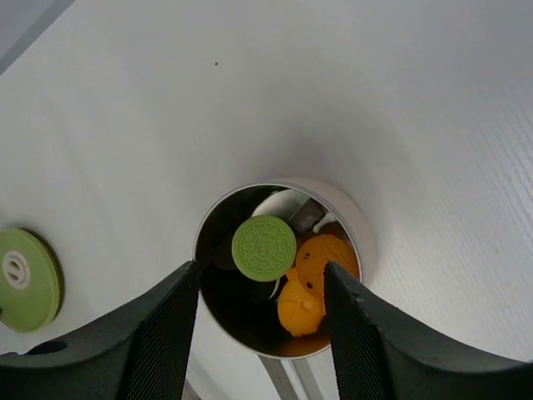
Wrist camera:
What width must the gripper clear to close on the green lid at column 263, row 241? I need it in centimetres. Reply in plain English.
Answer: The width of the green lid at column 263, row 241 is 4.3 cm.
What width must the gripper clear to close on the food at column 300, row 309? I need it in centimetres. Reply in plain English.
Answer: The width of the food at column 300, row 309 is 3.3 cm.
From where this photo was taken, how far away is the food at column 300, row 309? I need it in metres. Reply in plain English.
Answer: The z-distance from the camera to the food at column 300, row 309 is 0.275 m.
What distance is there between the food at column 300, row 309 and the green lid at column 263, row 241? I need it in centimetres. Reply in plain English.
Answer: As the crow flies, the food at column 300, row 309 to the green lid at column 263, row 241 is 5.2 cm.
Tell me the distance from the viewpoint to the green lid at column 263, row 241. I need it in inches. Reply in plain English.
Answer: The green lid at column 263, row 241 sits 10.8 in from the camera.
